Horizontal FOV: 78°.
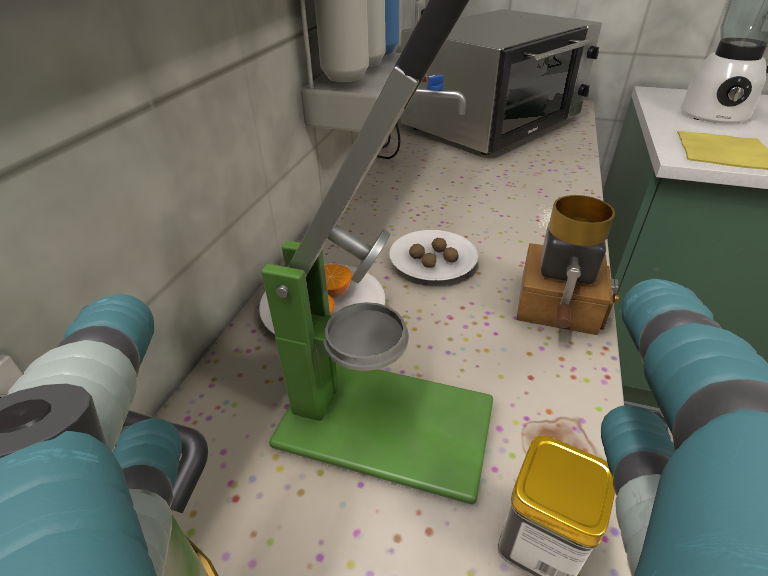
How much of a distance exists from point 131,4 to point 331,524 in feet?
1.88

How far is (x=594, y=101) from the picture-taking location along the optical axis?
62.26 inches

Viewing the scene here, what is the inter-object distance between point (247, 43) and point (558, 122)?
0.98m

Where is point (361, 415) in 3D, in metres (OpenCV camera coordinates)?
(-0.028, 0.159, 0.590)

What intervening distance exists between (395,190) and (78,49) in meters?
0.72

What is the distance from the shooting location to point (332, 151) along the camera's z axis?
1033 mm

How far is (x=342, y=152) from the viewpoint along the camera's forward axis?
1090 mm

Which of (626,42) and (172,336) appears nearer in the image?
(172,336)

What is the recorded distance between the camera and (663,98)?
4.652 feet

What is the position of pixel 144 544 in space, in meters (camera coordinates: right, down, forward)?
(-0.029, 0.031, 0.057)

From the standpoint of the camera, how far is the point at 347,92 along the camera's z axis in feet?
2.69

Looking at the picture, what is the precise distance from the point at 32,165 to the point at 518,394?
0.59m

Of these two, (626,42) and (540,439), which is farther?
(626,42)

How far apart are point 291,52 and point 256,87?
5.04 inches

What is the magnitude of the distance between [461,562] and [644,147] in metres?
1.17

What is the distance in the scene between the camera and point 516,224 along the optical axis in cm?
96.5

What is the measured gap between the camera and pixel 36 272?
1.413 feet

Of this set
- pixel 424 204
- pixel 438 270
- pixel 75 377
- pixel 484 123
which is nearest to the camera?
pixel 75 377

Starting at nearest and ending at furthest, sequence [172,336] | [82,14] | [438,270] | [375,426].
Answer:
[82,14] → [375,426] → [172,336] → [438,270]

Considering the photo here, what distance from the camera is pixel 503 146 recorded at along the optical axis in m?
1.21

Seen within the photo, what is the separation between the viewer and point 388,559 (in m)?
0.47

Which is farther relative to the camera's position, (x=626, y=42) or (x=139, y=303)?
(x=626, y=42)

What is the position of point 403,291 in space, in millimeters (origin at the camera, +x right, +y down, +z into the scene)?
(33, 6, 802)
